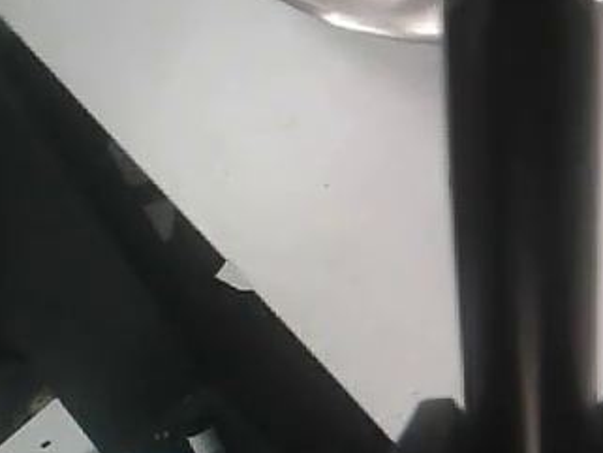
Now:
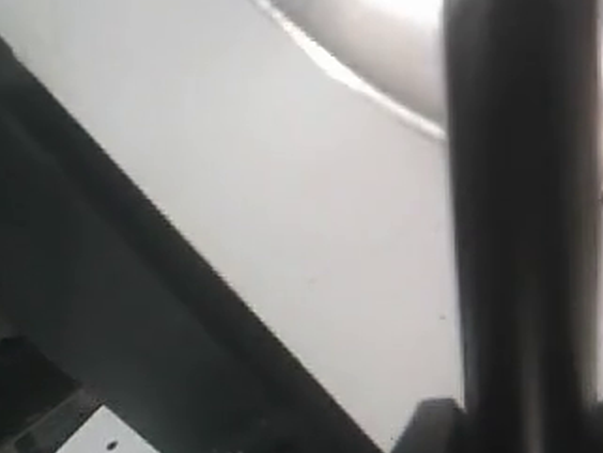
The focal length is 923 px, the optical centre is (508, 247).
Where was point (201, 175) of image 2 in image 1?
[143, 94]
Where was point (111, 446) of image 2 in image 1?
[45, 444]
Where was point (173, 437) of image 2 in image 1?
[103, 412]
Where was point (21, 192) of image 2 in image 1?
out of view
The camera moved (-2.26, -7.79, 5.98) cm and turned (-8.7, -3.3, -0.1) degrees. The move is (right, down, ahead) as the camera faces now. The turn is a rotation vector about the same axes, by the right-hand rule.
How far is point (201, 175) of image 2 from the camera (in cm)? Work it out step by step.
Match in image 1: (143, 94)
Lens distortion: small
With the camera's turn undone = (143, 94) rotated by (8.7, 3.3, 0.1) degrees = (191, -51)
Disparity in y = -51 - 175 = -226 px
Pixels from centre = -51 - 247 = -298 px
Depth = (focal length * move down - pixels from centre * move ahead) / disparity = (923 * (-7.79) - (-298) * 5.98) / (-226) = (-7190.17 - (-1782.04)) / (-226) = -5408.13 / (-226) = 23.9 cm
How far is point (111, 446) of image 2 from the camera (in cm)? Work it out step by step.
Match in image 1: (45, 444)
Lens distortion: small
With the camera's turn undone = (45, 444) rotated by (8.7, 3.3, 0.1) degrees = (118, 297)
Disparity in y = 297 - 446 = -149 px
Pixels from centre = 297 - 247 = 50 px
Depth = (focal length * move down - pixels from centre * move ahead) / disparity = (923 * (-7.79) - 50 * 5.98) / (-149) = (-7190.17 - 299) / (-149) = -7489.17 / (-149) = 50.3 cm
